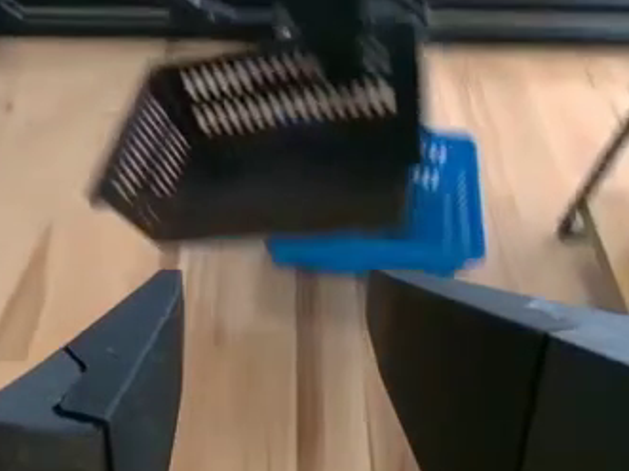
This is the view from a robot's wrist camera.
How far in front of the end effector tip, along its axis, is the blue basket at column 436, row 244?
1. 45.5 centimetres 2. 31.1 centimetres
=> 2.
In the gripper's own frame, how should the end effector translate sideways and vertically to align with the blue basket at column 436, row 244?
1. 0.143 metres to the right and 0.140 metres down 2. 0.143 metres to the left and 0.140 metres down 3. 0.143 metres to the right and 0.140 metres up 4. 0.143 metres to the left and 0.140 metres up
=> 1.
